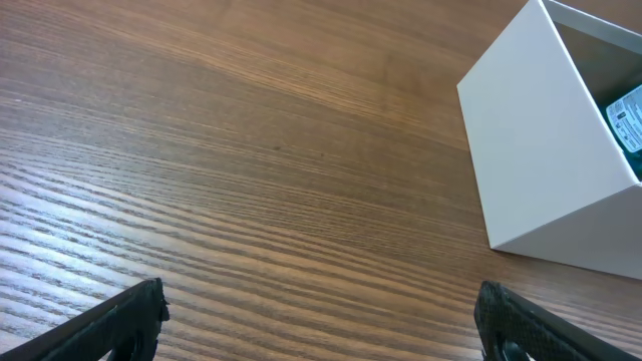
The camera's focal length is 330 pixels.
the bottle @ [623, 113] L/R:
Right.
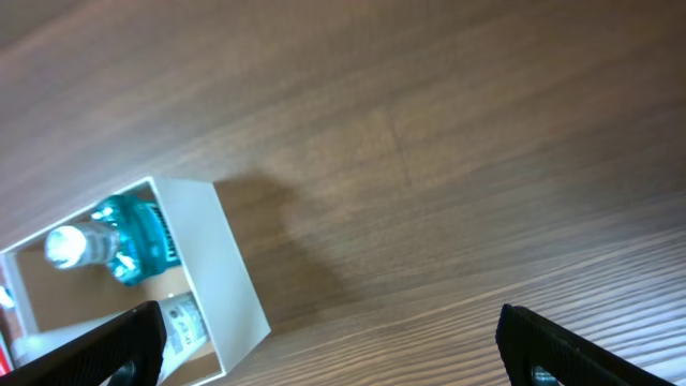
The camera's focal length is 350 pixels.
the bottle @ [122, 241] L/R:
Left.
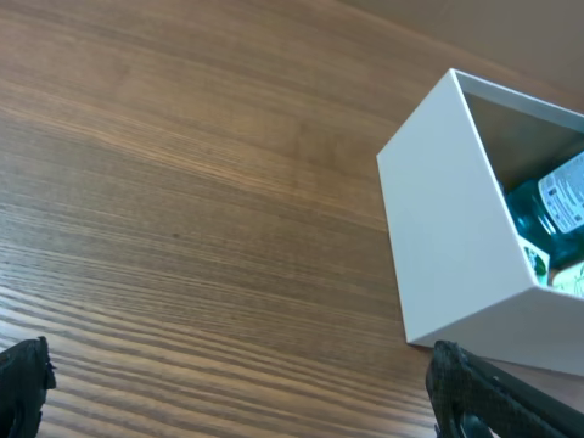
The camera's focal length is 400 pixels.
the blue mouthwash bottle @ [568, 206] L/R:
Right.
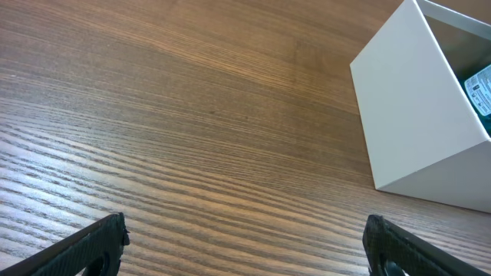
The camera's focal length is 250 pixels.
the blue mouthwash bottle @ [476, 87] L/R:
Right.
